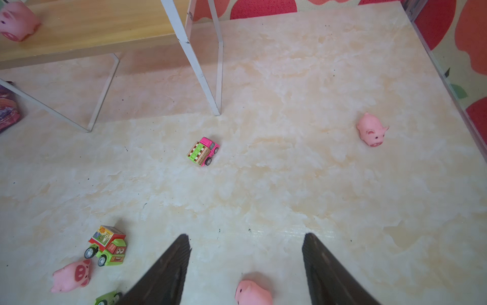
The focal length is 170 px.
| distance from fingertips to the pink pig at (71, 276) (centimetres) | 29.0 |
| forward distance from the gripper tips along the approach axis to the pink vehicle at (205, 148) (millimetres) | 183 |
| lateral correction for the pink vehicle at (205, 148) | left |
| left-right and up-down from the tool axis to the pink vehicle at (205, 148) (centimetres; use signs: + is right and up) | -6.2, -4.1 |
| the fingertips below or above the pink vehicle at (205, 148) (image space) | below |
